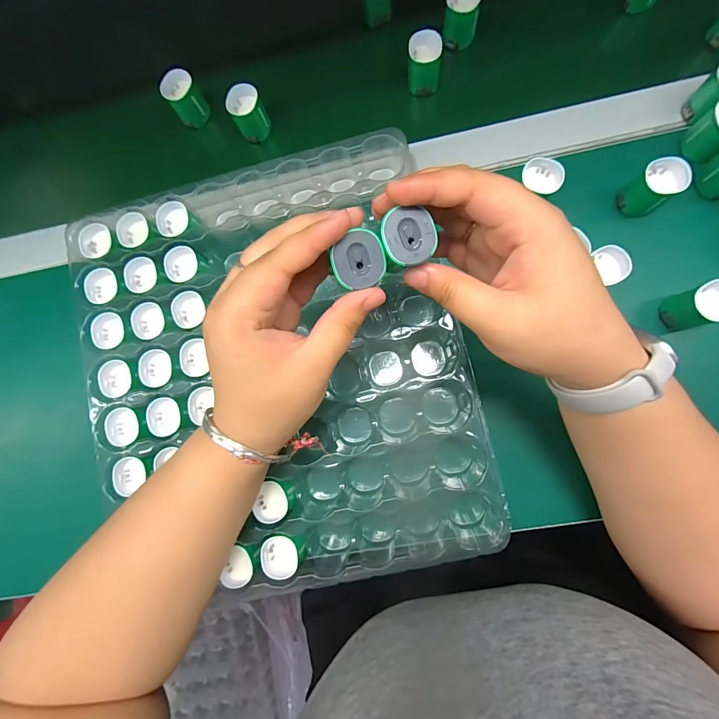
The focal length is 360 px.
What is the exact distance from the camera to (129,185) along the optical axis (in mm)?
1292

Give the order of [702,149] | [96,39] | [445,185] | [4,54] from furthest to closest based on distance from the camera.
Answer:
[96,39] → [4,54] → [702,149] → [445,185]

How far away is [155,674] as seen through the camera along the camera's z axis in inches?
8.99

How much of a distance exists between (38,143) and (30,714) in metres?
1.39

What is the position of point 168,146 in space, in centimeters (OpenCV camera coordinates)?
(-70.5, -78.6, 134.0)

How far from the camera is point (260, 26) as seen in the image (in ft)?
4.23

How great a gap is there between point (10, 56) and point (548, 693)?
1553mm

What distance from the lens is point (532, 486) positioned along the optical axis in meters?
0.30

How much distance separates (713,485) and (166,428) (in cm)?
36.3

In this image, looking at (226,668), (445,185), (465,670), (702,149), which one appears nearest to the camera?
(445,185)

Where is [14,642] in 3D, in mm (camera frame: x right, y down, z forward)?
(-201, 165, 212)

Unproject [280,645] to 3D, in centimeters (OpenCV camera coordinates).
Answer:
(-14.0, 50.9, 64.7)

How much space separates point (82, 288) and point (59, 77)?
3.968 ft

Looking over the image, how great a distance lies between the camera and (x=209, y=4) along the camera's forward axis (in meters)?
1.18

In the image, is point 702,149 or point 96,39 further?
point 96,39

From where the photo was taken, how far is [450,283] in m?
0.19

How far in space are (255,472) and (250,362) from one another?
86 mm

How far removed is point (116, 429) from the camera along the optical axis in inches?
11.69

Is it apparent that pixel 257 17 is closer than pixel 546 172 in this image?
No

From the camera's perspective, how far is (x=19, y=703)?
194 mm

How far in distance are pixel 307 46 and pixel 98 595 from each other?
1.76 metres

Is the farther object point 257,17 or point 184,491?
point 257,17

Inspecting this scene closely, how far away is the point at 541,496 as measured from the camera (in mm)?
298
